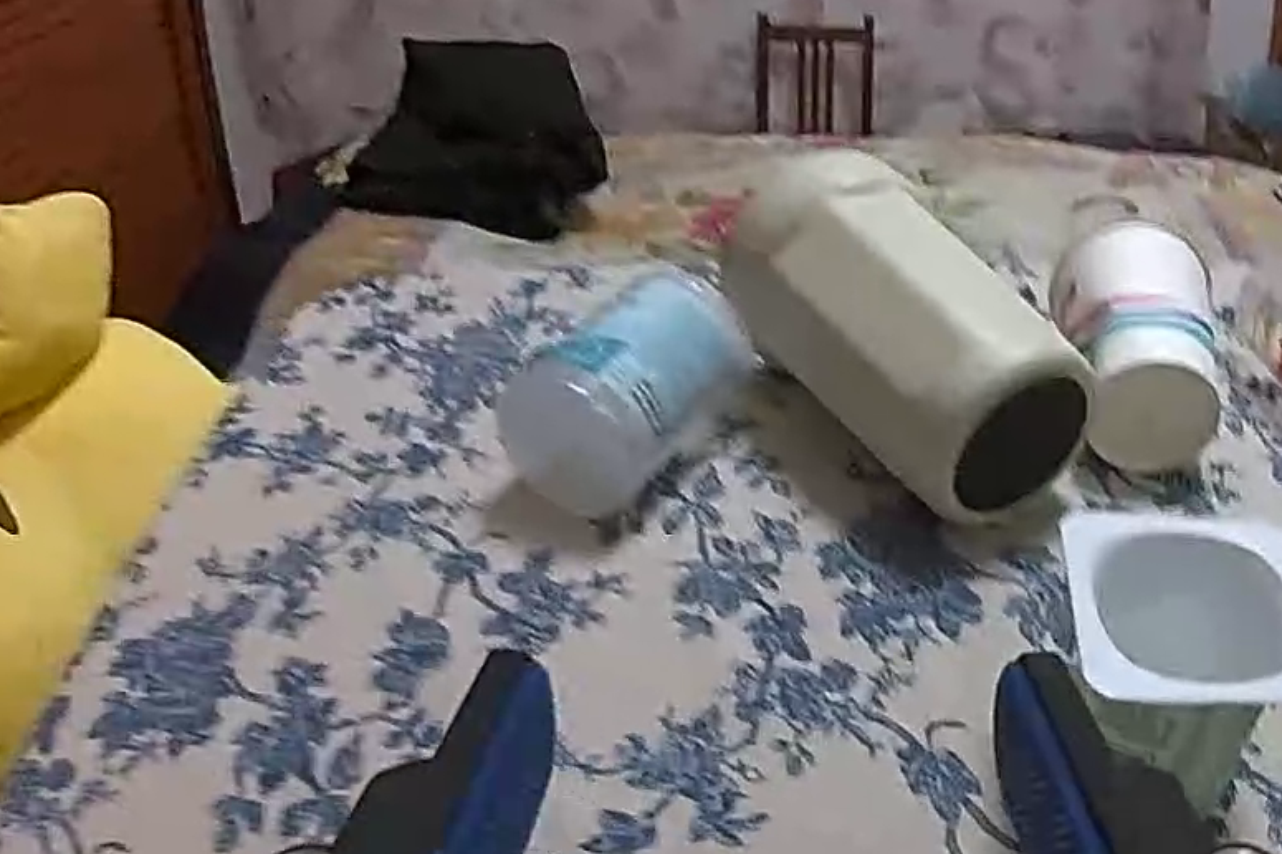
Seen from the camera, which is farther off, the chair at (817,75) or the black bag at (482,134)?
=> The chair
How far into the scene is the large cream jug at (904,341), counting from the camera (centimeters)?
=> 31.2 centimeters
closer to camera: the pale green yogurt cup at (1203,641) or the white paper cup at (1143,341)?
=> The pale green yogurt cup
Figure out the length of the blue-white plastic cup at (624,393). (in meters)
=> 0.095 meters
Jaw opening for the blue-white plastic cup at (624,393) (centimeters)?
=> 5.3 centimeters
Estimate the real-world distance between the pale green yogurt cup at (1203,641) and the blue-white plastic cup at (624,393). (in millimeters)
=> 183 millimeters
